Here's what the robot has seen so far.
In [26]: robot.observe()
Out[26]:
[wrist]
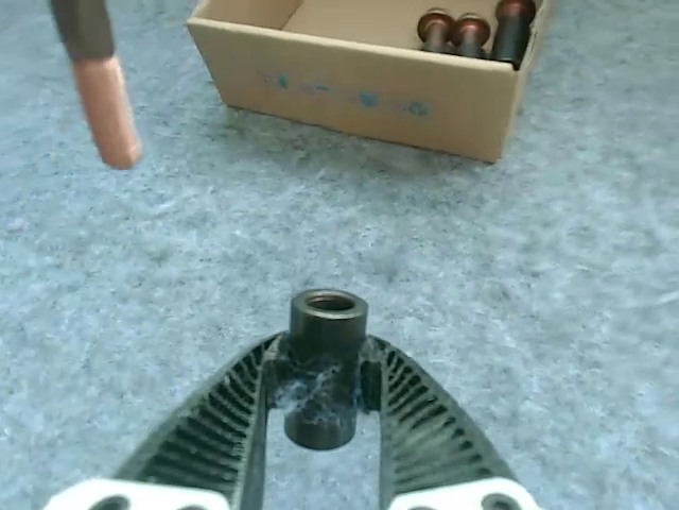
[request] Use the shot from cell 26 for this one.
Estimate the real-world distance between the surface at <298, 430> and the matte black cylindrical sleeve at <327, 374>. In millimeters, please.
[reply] 16
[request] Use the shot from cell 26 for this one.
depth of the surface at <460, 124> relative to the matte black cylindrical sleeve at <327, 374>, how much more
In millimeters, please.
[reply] 103
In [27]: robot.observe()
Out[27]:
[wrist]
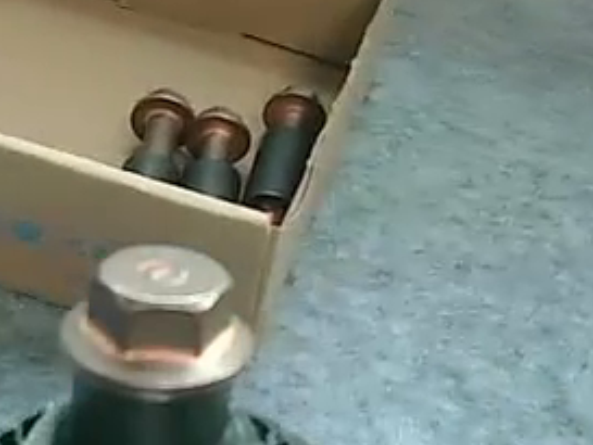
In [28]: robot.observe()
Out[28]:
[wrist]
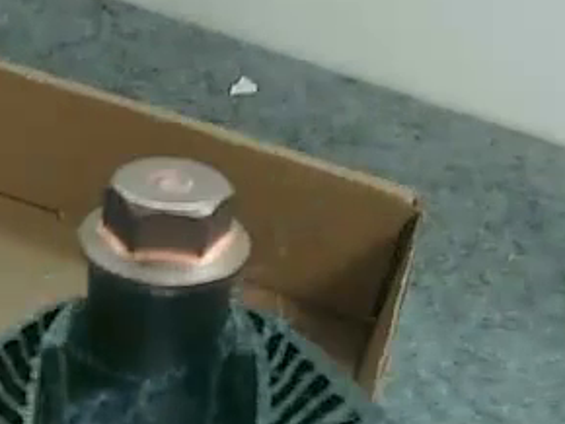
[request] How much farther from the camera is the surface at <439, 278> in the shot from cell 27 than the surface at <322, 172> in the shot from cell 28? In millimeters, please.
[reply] 64
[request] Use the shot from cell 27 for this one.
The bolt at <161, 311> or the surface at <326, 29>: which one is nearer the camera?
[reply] bolt at <161, 311>
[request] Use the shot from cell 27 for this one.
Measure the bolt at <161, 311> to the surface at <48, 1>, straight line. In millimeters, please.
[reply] 294
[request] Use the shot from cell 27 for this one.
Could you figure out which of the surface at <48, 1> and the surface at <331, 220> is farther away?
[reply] surface at <48, 1>
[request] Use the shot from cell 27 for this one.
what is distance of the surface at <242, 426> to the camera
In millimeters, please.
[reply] 116
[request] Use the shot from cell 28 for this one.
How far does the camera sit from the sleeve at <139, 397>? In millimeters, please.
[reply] 108
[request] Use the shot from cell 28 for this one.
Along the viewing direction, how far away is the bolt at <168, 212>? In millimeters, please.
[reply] 100
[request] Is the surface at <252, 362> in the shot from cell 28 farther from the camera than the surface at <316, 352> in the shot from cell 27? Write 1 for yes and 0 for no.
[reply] 0
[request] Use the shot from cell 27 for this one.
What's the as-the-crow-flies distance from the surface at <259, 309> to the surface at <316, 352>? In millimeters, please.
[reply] 29
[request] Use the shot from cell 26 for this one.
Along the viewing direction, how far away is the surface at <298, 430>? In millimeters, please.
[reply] 112
